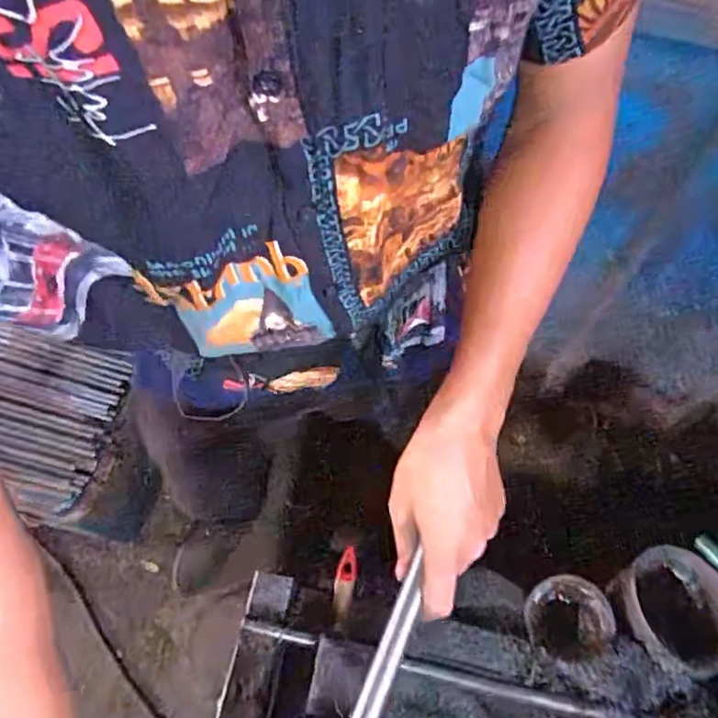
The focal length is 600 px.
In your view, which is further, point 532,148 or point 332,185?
point 532,148

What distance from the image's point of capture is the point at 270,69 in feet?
0.778

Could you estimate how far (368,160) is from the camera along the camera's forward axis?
29.1 centimetres

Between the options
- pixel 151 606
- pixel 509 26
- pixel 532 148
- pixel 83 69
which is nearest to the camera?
pixel 83 69

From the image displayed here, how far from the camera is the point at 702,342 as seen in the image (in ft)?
3.269

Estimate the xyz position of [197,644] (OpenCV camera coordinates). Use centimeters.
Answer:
(-32.6, 57.7, 122.0)

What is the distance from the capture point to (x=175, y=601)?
4.080 ft

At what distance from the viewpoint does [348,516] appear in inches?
26.75

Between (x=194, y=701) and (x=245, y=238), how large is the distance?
113.7cm

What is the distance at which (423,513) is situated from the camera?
0.410 m

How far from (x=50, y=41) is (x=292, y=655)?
21.08 inches

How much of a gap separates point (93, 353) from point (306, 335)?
2.254 feet

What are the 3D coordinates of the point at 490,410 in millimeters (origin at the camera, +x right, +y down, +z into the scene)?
(88, 35, 404)

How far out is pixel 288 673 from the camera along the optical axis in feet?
1.840

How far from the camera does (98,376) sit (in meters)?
1.006

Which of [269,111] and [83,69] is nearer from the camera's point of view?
[83,69]

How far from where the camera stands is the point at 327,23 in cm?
22.5

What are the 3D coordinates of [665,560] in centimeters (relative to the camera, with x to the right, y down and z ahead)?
(34.5, 22.7, 68.0)

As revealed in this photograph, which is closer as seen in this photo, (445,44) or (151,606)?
(445,44)

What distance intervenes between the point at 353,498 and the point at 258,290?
14.47 inches

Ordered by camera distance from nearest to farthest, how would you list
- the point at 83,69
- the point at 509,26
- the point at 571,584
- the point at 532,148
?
the point at 83,69 → the point at 509,26 → the point at 532,148 → the point at 571,584

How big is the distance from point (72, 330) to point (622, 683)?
576mm

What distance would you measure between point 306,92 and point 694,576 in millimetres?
670
